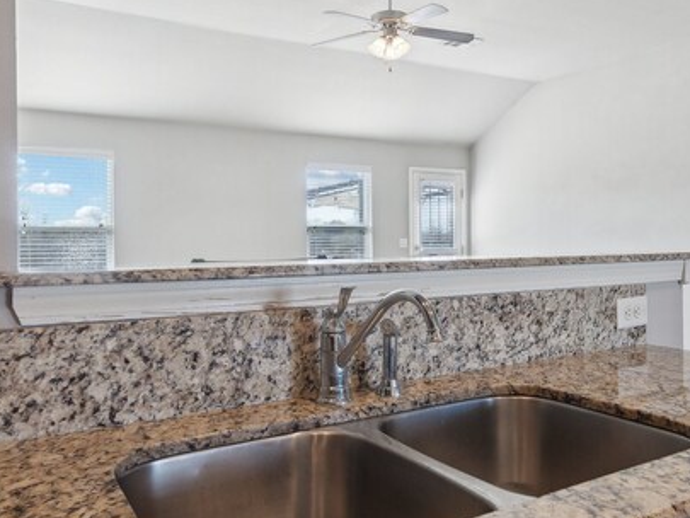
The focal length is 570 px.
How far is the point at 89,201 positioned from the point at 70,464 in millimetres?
5303

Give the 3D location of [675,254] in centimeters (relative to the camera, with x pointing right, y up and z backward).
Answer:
(94, 1, -157)

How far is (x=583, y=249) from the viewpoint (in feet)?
19.5

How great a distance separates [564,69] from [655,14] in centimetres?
158

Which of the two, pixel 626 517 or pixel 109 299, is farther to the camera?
pixel 109 299

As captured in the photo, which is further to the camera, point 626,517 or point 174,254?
point 174,254

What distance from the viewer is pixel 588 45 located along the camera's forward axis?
5.01m

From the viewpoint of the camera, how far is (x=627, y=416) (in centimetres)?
99

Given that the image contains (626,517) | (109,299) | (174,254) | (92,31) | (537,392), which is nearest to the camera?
(626,517)

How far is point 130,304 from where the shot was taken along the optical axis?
0.93 m

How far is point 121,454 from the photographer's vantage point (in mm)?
814

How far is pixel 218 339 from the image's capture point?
1.00 meters

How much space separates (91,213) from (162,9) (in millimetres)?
2238

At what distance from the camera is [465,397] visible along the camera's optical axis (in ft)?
3.65

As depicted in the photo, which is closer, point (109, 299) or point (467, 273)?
point (109, 299)

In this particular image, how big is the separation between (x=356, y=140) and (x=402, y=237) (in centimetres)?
137

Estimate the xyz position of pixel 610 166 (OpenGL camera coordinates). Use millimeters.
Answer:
(2657, 927, -5530)

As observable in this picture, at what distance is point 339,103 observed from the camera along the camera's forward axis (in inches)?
241

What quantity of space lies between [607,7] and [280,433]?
4.35 meters

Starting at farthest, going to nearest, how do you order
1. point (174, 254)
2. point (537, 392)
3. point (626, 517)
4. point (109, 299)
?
point (174, 254)
point (537, 392)
point (109, 299)
point (626, 517)

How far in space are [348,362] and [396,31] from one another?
120 inches

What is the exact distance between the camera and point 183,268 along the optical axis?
0.97 meters

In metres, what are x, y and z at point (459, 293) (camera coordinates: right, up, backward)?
(0.25, -0.08, -1.23)
